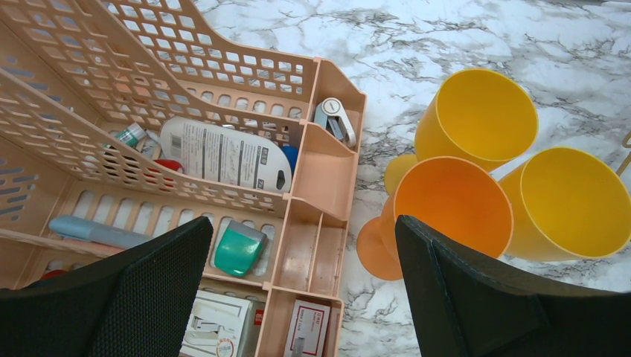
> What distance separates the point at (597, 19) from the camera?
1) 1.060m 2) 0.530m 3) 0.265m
2) 0.530m
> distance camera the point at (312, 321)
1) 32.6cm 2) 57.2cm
1) 32.6cm
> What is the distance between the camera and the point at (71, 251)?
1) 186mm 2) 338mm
2) 338mm
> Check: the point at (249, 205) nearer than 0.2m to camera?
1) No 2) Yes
1) No
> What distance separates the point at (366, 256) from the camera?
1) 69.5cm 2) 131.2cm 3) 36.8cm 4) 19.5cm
3) 36.8cm
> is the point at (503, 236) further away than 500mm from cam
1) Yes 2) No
2) No
